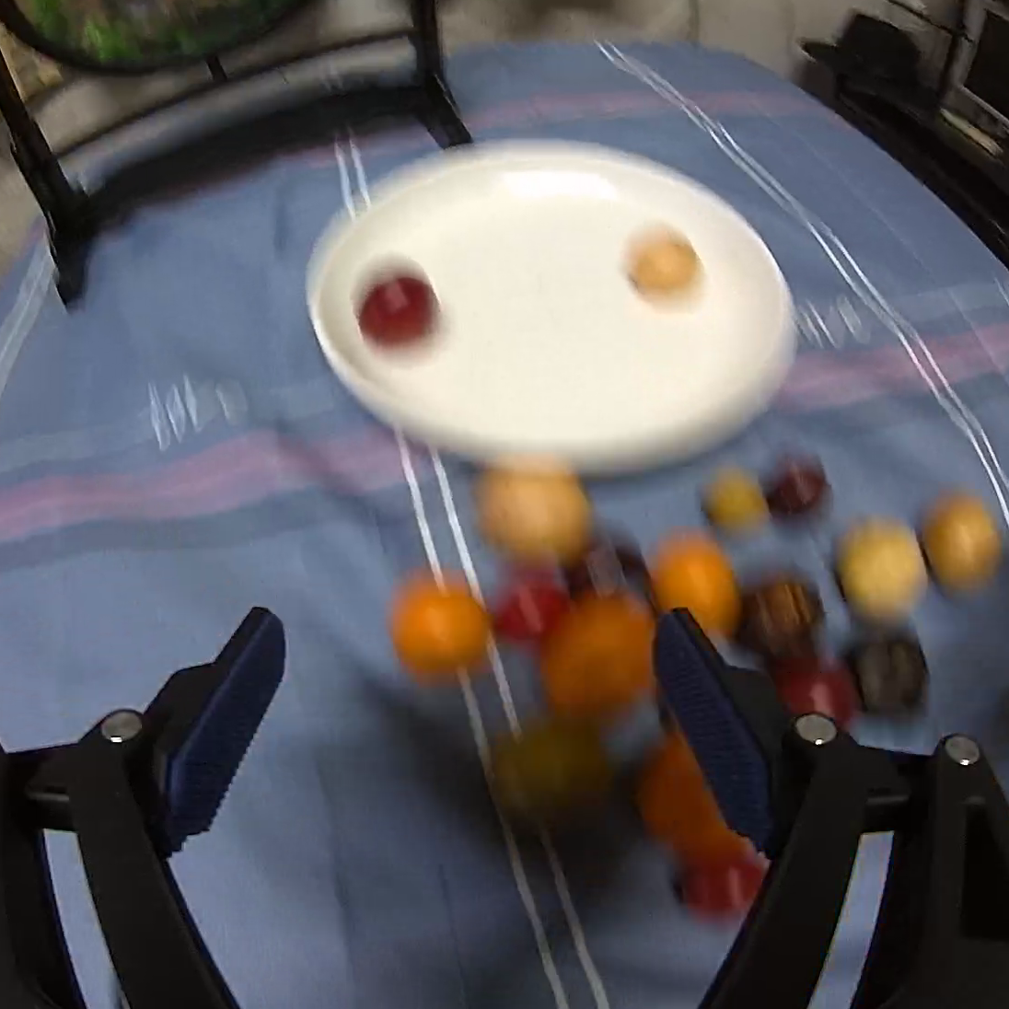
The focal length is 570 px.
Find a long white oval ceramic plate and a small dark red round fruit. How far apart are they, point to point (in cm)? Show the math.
Long white oval ceramic plate: pixel (546, 357), depth ≈ 27.7 cm
Small dark red round fruit: pixel (398, 311), depth ≈ 26.1 cm
Offset across the image ≈ 7.5 cm
Depth offset = 27.7 - 26.1 = 1.6 cm
Total distance = sqrt(offset across the image^2 + depth offset^2) = sqrt(7.5^2 + 1.6^2) = 7.7 cm
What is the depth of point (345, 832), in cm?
17.1
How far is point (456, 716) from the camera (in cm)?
19.6
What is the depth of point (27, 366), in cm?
31.7
